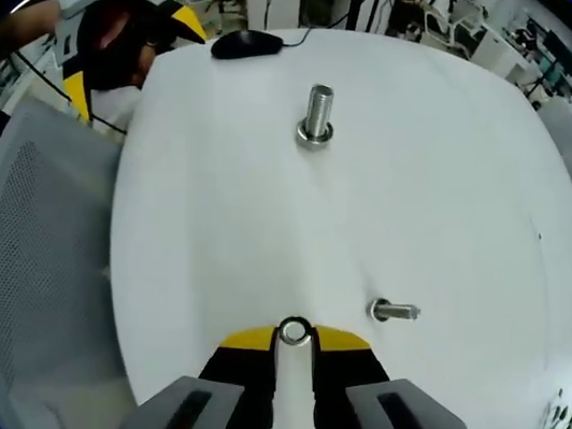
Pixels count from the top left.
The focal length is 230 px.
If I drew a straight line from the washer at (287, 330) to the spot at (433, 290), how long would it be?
14.4 centimeters.
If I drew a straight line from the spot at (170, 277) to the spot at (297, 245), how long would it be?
11.1 centimeters.
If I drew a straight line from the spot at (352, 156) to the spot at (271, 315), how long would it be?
16.4 centimeters.
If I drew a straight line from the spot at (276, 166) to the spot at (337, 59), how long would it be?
22.3 centimeters.
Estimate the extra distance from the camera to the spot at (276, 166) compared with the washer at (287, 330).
9.1 centimeters.
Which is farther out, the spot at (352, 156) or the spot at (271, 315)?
The spot at (352, 156).
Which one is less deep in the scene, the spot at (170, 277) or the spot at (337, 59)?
The spot at (170, 277).
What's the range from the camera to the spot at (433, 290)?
16.9 centimeters.
